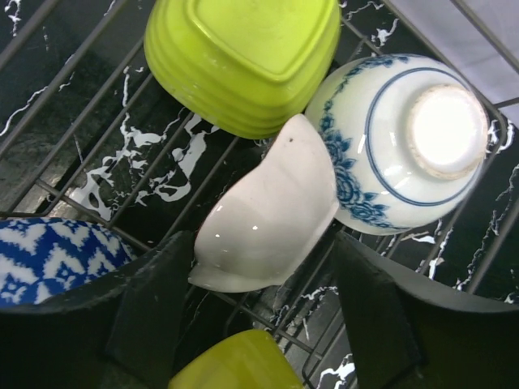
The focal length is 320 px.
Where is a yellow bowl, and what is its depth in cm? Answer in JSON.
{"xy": [246, 62], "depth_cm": 14.5}
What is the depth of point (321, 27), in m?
0.15
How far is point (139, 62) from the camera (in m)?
0.20
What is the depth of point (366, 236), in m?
0.24
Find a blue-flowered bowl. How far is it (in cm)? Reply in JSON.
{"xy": [51, 255], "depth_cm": 12.0}
